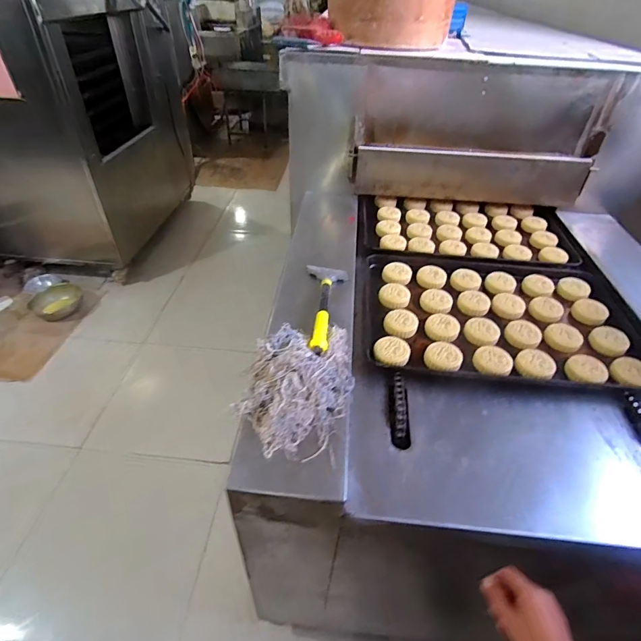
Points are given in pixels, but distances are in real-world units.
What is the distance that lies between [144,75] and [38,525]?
2.343m

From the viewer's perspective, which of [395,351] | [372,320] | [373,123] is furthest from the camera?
[373,123]

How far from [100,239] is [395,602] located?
2.170 metres

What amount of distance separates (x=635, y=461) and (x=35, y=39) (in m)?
2.344

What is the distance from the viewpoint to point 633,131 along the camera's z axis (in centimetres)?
114.8

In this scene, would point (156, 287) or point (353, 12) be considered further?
point (156, 287)

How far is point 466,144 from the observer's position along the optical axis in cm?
119.2

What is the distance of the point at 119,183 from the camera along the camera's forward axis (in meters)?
2.158

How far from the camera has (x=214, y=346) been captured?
2.115 metres

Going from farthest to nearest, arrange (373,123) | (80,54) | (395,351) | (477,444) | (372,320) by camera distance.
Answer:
(80,54) → (373,123) → (372,320) → (395,351) → (477,444)

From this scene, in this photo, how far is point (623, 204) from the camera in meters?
1.217

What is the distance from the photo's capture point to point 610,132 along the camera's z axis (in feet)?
3.692

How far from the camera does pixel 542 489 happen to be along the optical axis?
680mm

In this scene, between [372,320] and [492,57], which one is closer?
[372,320]

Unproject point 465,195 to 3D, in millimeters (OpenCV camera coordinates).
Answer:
(471, -407, 1281)

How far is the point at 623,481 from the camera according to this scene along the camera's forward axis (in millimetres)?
681

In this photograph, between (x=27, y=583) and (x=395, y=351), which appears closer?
(x=395, y=351)

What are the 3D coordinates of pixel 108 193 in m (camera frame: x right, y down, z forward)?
(-1.113, -0.665, 2.070)

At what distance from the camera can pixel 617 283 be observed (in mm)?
992

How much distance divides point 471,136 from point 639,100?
0.449 m

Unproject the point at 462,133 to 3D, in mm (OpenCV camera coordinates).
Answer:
(423, -556, 1173)

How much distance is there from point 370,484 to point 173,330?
171.3 cm

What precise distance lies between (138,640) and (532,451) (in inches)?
48.85
